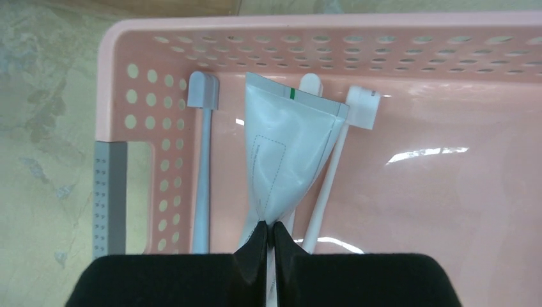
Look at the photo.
> The point at [137, 182] — depth? Answer in a sentence.
The photo places the point at [137, 182] at a depth of 25.0 centimetres.
> Which has the larger distance to the camera, the point at [298, 116] or the point at [378, 76]? Answer in a sentence.
Looking at the point at [298, 116] and the point at [378, 76], the one further back is the point at [378, 76].
> Given 35 centimetres, is the point at [209, 43] nearer the camera than that? (yes/no)
yes
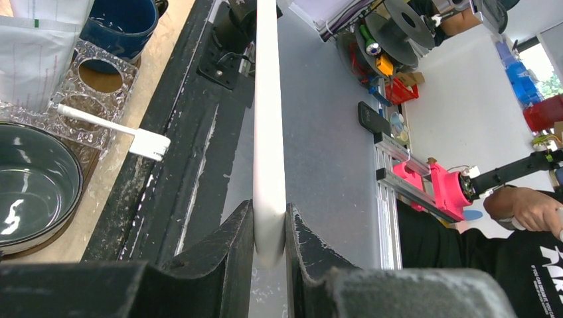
> The point at [234, 33] — depth? Answer in a sentence.
The photo places the point at [234, 33] at a depth of 48.8 centimetres.
> Which has the larger distance to the camera, the point at [172, 154] or the point at [302, 175]? Answer in a sentence.
Looking at the point at [172, 154] and the point at [302, 175], the one further back is the point at [302, 175].
> Given 30 centimetres, is the point at [210, 162] nearer the camera than that? (yes/no)
no
